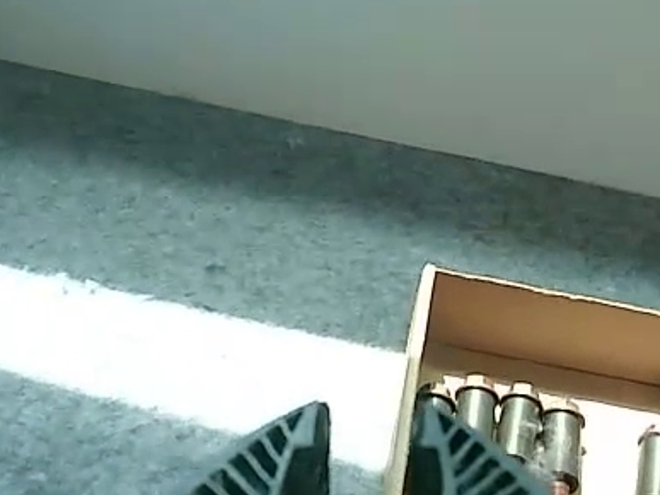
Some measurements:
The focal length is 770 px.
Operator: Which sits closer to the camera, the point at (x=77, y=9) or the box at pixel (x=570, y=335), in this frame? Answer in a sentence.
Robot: Of the point at (x=77, y=9) and the box at pixel (x=570, y=335), the one in front from the camera's view is the box at pixel (x=570, y=335).
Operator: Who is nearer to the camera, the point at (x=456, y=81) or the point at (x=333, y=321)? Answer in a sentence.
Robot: From the camera's viewpoint, the closer of the point at (x=456, y=81) and the point at (x=333, y=321) is the point at (x=333, y=321).
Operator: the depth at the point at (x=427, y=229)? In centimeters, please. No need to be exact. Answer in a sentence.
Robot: In this image, the depth of the point at (x=427, y=229) is roughly 47 cm.
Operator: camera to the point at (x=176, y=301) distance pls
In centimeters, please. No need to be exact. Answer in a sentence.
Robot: The point at (x=176, y=301) appears at a camera distance of 40 cm.
